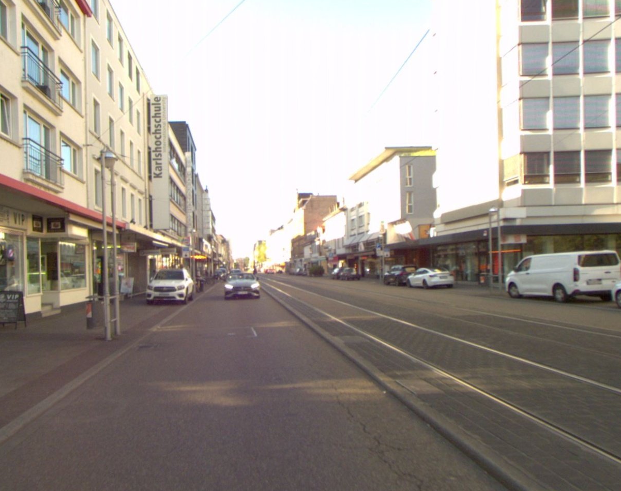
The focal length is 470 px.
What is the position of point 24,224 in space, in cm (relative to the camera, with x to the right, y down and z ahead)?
(-866, -66, 1301)

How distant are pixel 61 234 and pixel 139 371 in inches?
354

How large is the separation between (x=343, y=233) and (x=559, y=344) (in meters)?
66.8

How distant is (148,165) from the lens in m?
33.1

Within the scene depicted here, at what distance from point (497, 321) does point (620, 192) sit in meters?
21.8

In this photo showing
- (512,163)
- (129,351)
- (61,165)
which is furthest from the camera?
(512,163)

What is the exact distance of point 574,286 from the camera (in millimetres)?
19115

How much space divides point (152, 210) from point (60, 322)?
2115cm

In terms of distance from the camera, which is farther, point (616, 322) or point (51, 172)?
point (51, 172)

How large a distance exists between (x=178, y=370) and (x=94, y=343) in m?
3.81

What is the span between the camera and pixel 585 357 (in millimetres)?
8630

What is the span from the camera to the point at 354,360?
319 inches

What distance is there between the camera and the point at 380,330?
1167 cm

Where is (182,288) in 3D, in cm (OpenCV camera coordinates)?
(-583, 194, 2020)

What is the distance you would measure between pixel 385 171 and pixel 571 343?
4684 centimetres

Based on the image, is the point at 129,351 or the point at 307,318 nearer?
the point at 129,351

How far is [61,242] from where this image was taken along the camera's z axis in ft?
53.3

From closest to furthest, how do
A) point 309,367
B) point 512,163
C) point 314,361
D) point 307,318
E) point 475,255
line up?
point 309,367 < point 314,361 < point 307,318 < point 512,163 < point 475,255

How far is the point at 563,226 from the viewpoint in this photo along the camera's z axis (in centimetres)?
2876

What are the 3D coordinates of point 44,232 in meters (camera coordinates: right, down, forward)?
(-8.75, -0.44, 14.22)

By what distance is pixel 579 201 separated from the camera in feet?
100

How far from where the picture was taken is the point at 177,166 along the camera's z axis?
49.4 m

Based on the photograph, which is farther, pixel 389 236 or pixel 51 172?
pixel 389 236
